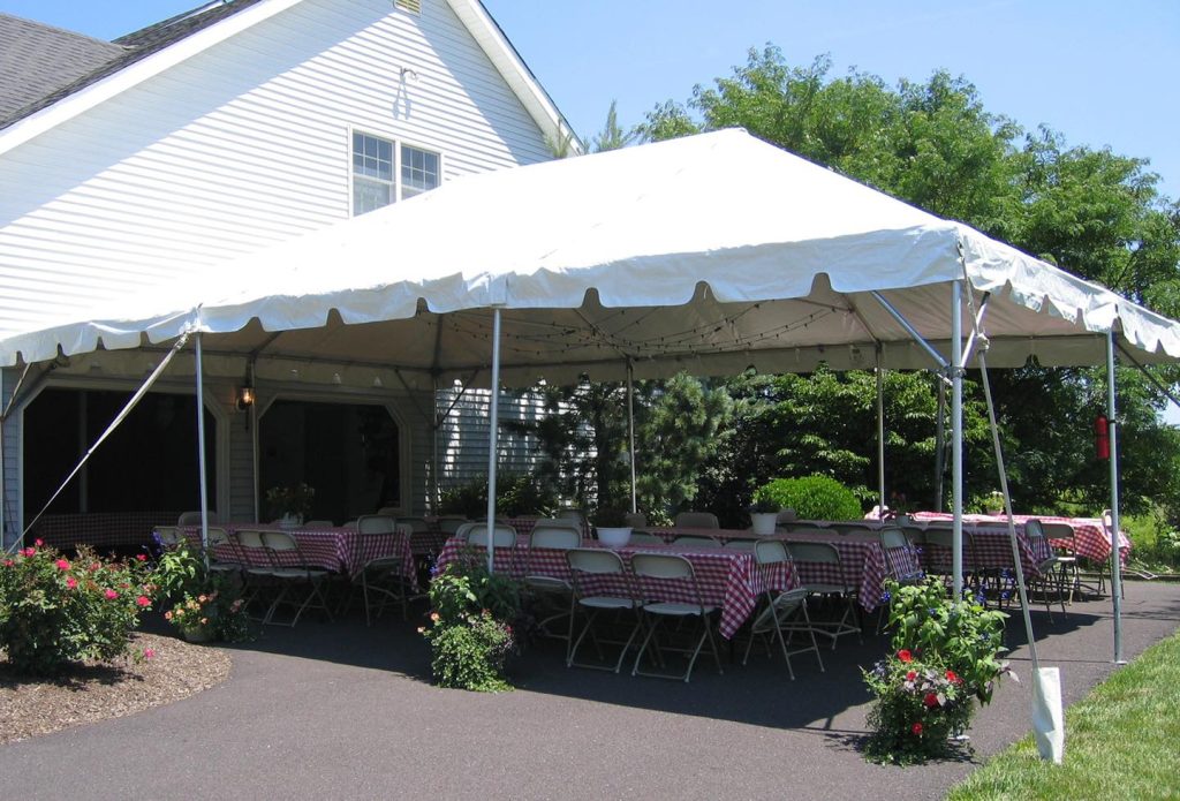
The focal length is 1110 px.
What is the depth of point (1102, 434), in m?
8.54
